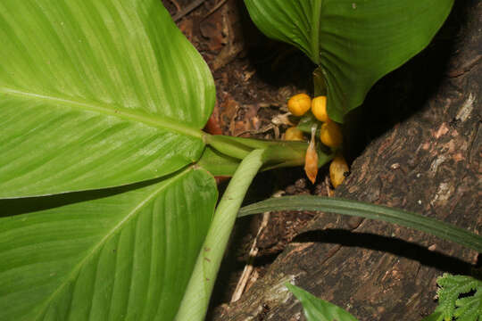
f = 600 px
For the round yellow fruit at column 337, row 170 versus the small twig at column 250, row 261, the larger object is the small twig.
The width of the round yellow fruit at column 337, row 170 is 0.9cm.
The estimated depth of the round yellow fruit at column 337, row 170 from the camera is 28.8cm.
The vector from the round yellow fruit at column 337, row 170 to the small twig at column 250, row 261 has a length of 6.6cm.
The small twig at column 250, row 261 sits 30.9cm from the camera.
